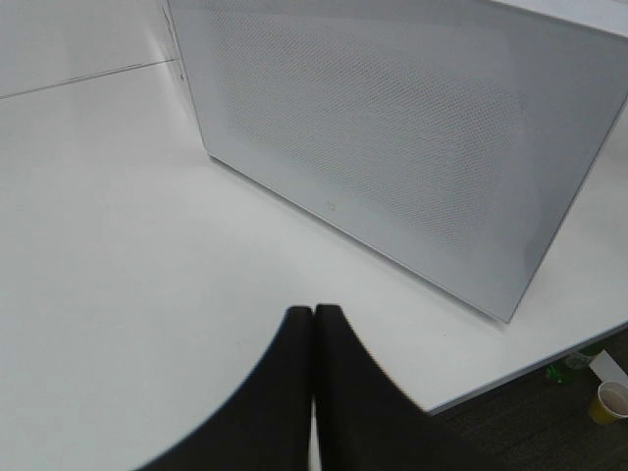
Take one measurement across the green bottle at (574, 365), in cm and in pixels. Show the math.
True span ~ 11.8 cm
Opposite edges: (549, 378), (595, 356)
Span in the image = sqrt((595 - 549)**2 + (378 - 356)**2) = 51 px
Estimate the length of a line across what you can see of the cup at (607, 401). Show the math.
True span ~ 9.4 cm
Opposite edges: (607, 382), (607, 423)
Span in the image = 423 - 382 = 41 px
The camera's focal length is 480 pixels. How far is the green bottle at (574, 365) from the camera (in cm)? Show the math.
Depth = focal length * true span / span in the image = 480 * 11.8 / 51 = 111.1 cm
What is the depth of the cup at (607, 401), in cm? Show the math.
Depth = focal length * true span / span in the image = 480 * 9.4 / 41 = 110.0 cm
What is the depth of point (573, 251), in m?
0.45
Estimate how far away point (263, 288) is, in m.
0.43
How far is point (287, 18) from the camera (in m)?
0.34
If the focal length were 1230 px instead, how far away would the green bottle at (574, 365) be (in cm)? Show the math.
Depth = focal length * true span / span in the image = 1230 * 11.8 / 51 = 284.6 cm
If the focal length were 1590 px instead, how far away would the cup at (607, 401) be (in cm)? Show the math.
Depth = focal length * true span / span in the image = 1590 * 9.4 / 41 = 364.5 cm
